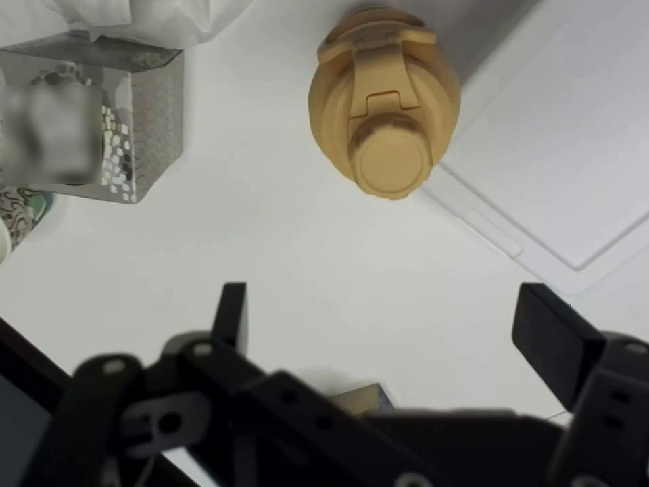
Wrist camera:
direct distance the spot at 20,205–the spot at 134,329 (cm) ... 23.5
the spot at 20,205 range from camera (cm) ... 47.4
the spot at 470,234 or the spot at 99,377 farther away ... spot at 470,234
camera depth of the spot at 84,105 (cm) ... 36.6
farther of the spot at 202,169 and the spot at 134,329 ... spot at 134,329
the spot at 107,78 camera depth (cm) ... 35.5
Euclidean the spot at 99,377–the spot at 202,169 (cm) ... 45.0
